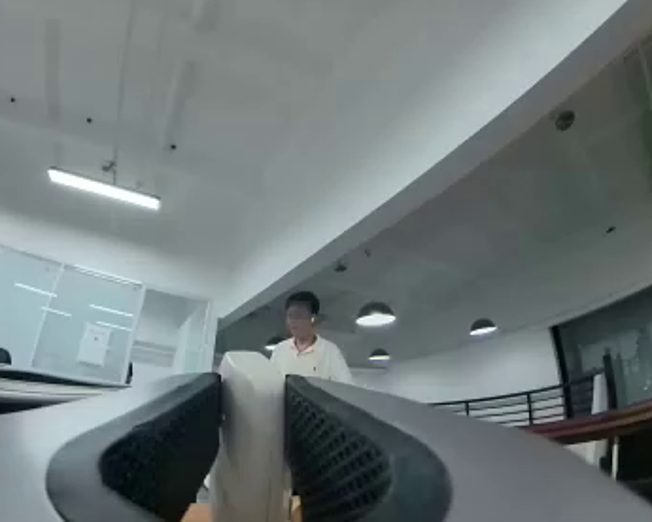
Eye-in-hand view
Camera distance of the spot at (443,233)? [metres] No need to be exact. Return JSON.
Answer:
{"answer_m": 4.38}
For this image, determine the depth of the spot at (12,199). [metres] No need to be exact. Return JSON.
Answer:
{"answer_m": 2.51}
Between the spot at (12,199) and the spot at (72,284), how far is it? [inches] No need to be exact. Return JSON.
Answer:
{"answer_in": 70}
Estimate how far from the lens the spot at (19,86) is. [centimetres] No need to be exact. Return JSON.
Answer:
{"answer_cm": 173}
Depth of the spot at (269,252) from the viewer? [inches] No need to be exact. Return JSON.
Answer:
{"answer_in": 121}
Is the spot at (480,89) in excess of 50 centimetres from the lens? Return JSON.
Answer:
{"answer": true}
